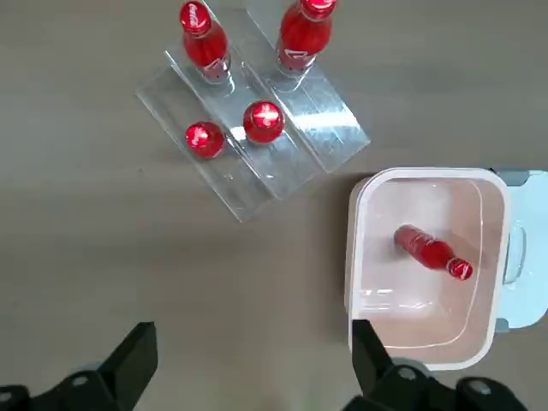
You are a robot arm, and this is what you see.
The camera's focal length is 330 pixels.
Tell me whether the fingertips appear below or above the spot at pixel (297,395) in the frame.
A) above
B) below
A

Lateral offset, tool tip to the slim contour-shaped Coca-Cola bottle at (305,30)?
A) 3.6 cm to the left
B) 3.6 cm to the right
B

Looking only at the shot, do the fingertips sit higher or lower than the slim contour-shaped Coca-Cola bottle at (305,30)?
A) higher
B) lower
B

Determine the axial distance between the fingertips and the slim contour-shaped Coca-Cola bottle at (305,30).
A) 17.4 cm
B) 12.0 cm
A

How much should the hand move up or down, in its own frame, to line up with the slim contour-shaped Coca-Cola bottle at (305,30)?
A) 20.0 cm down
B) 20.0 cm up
B

